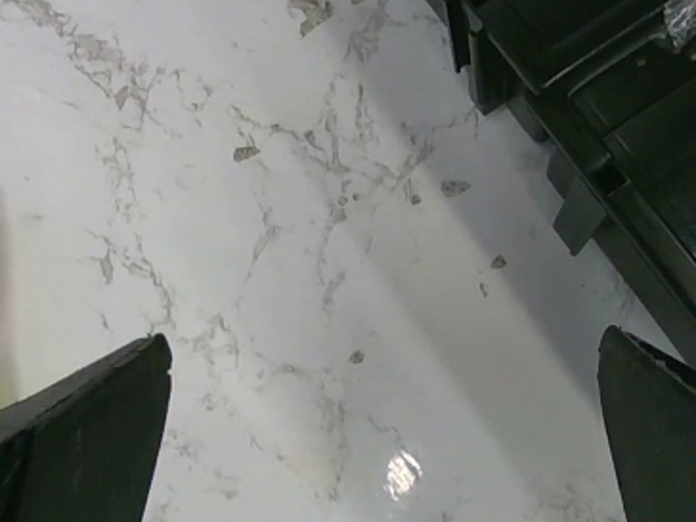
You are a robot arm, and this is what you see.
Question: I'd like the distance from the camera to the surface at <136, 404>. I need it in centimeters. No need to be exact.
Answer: 13

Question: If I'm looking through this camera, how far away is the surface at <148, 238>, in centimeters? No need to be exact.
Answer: 31

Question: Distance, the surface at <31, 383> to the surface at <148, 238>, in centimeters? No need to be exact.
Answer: 7

